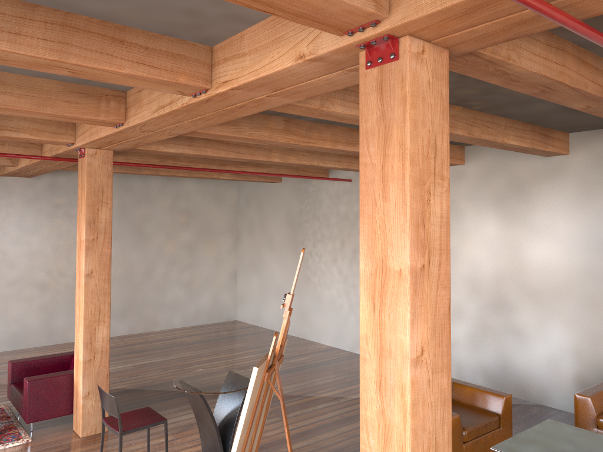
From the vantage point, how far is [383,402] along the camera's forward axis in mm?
2253

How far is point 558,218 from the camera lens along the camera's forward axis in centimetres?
647

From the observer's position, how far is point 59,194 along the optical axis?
9819mm

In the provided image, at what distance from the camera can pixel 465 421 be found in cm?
493

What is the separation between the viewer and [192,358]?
872cm

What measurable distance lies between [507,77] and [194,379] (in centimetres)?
346

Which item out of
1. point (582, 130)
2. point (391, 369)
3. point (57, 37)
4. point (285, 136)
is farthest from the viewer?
point (582, 130)

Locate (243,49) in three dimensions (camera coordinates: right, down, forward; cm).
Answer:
(-33, -88, 300)

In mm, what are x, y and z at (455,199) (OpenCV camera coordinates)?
(2254, -39, 7635)

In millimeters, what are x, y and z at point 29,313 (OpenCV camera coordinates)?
(-4922, 2031, 9447)

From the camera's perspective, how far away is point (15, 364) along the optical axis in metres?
6.23

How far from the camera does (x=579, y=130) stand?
6.24m

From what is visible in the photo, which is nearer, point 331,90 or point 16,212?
point 331,90

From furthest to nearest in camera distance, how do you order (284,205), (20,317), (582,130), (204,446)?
(284,205), (20,317), (582,130), (204,446)

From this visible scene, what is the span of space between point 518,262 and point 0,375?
757 cm

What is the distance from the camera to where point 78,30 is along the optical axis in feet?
9.11

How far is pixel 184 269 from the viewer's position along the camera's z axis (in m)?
11.4

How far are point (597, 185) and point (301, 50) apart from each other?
197 inches

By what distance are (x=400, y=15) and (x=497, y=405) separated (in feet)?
14.6

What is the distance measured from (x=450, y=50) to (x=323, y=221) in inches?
297

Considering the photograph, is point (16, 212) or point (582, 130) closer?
point (582, 130)

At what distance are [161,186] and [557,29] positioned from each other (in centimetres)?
929

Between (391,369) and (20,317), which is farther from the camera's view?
(20,317)
